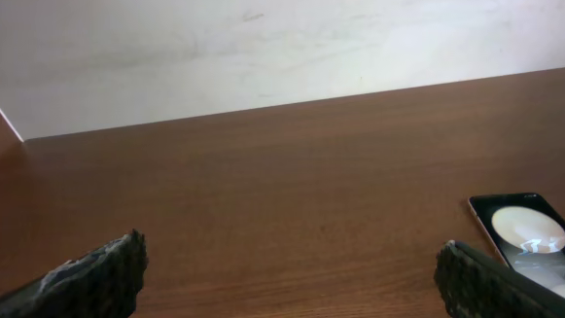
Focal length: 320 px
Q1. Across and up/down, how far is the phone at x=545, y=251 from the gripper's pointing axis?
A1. The gripper should go 8.4 in to the right and 5.1 in down.

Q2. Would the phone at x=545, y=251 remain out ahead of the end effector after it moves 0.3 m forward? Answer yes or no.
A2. no

